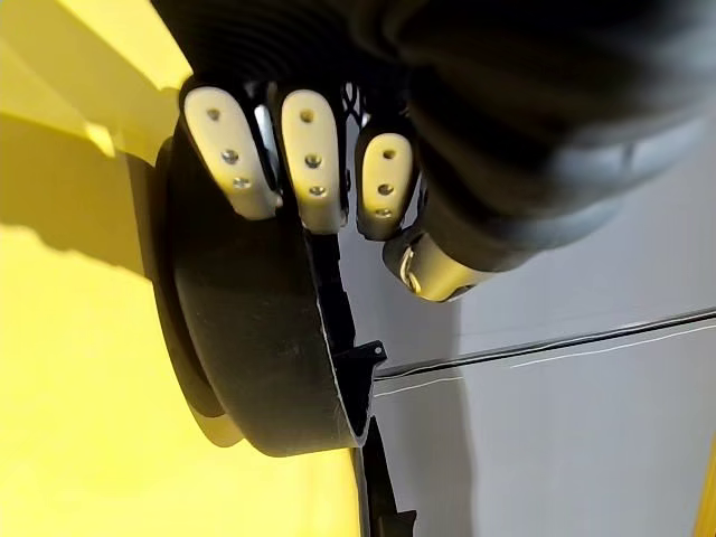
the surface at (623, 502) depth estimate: 103.7 cm
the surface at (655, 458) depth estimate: 99.4 cm
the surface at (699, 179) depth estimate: 77.8 cm
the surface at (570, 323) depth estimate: 84.7 cm
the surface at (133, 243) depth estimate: 11.5 cm
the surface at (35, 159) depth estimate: 9.0 cm
